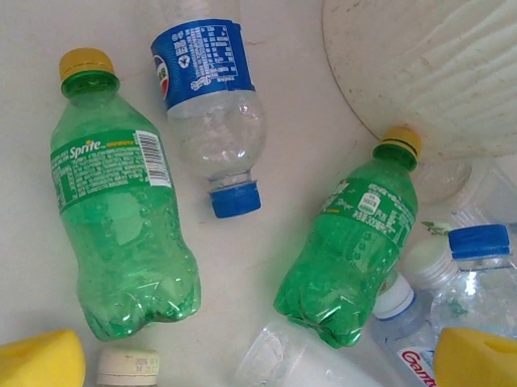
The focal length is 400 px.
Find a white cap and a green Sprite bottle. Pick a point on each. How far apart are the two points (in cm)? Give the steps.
White cap: pixel (122, 366), depth: about 20.4 cm
Green Sprite bottle: pixel (138, 281), depth: about 18.5 cm
Difference across the image: about 5.0 cm
Depth difference = 20.4 - 18.5 = 1.9 cm
Distance = sqrt(difference across the image^2 + depth difference^2) = sqrt(5.0^2 + 1.9^2) = 5.3 cm
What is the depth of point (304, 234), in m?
0.288
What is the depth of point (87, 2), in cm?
25.7
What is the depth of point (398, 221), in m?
0.246
